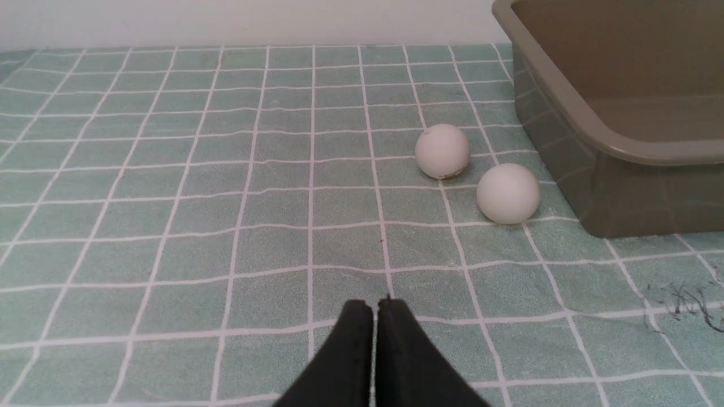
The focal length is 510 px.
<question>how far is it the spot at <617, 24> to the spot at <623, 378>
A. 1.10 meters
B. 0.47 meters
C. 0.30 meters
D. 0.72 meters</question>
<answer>C</answer>
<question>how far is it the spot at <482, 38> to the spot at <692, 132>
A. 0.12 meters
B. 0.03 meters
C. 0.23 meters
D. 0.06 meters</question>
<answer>C</answer>
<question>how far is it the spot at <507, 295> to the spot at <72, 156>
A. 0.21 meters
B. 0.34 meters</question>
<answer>B</answer>
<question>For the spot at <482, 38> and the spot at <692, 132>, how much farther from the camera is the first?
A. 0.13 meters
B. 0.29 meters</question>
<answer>A</answer>
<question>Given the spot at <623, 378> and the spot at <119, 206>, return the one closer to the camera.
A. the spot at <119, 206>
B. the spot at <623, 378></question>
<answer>B</answer>
